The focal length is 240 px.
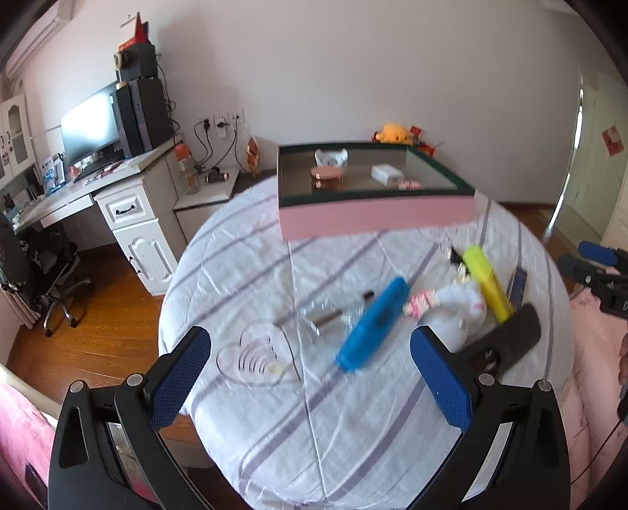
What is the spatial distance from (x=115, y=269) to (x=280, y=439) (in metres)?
1.884

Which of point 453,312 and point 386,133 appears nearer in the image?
point 453,312

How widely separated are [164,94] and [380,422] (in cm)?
157.4

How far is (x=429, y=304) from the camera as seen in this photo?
0.194 meters

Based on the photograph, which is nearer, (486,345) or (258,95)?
(486,345)

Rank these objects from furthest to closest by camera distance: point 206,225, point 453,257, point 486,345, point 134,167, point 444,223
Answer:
point 134,167, point 206,225, point 444,223, point 453,257, point 486,345

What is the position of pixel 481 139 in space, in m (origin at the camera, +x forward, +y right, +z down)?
(1.316, 1.306, -0.900)

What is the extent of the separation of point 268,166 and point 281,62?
25.10 inches

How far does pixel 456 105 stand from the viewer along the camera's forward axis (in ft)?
3.802

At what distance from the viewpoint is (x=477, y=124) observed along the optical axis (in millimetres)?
1236

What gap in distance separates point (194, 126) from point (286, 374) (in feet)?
4.618

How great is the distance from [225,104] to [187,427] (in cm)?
154.4

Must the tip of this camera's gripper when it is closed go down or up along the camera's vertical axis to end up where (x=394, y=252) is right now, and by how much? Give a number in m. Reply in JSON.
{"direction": "up", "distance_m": 0.042}

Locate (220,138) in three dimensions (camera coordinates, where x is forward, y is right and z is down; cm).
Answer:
(119.1, -50.1, -68.4)

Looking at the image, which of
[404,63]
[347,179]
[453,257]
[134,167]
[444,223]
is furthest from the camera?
[404,63]

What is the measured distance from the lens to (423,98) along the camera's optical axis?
1.141 m

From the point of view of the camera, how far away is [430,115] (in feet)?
3.993

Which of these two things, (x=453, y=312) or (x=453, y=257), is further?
(x=453, y=257)

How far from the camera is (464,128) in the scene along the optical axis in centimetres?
126.5

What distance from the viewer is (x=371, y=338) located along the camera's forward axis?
0.577 ft

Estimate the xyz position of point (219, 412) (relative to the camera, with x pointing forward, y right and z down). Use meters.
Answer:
(0.147, -0.067, 0.116)

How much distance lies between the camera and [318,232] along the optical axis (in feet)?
0.977

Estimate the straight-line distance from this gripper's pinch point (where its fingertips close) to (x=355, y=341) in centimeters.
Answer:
6.2

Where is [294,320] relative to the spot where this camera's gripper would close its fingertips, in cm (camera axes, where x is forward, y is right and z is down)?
(7.9, -1.2, 2.0)

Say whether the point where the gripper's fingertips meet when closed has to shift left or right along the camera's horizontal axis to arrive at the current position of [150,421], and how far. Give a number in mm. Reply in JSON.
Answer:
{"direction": "left", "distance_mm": 49}

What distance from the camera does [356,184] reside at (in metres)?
0.410

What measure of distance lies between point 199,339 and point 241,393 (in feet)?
0.304
